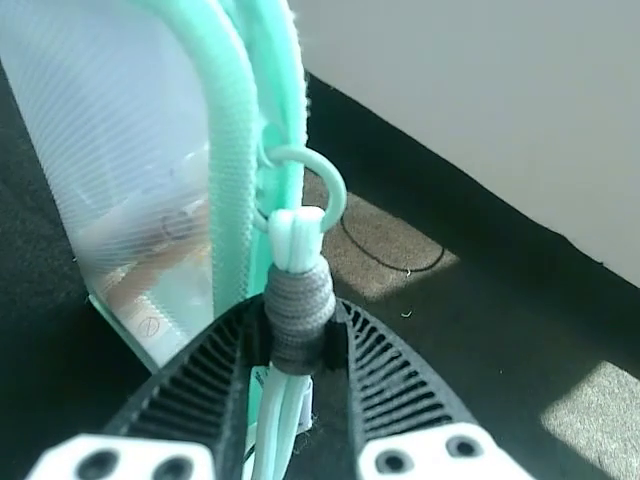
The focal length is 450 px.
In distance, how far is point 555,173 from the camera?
40.6 centimetres

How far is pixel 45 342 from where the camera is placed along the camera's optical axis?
0.242 metres

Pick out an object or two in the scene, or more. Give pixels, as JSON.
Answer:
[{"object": "mint ring", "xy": [305, 184]}]

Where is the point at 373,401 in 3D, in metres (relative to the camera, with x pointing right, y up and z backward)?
(0.012, -0.033, -0.090)

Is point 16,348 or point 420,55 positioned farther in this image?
point 420,55

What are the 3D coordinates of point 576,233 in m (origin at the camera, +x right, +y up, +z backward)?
(0.245, -0.001, -0.428)

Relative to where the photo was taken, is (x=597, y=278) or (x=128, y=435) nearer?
(x=128, y=435)

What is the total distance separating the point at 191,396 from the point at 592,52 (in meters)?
0.376

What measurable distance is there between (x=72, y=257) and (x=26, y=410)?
9.3cm

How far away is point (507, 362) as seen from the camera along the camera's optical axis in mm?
335

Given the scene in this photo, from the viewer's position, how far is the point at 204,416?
87 mm

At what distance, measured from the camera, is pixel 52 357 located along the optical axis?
239 mm

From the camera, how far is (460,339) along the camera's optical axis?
33.5 centimetres

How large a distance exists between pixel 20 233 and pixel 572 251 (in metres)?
0.465

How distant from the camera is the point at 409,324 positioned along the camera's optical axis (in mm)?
329

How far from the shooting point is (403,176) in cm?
43.8

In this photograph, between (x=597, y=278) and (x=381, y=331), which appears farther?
(x=597, y=278)

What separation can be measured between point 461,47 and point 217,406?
14.63 inches
